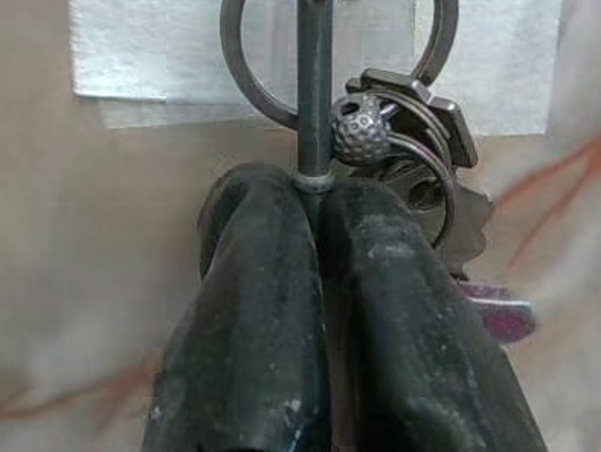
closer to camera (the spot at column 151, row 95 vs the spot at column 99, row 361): spot at column 151, row 95
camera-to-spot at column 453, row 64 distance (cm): 12
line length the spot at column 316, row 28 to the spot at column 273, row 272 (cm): 5
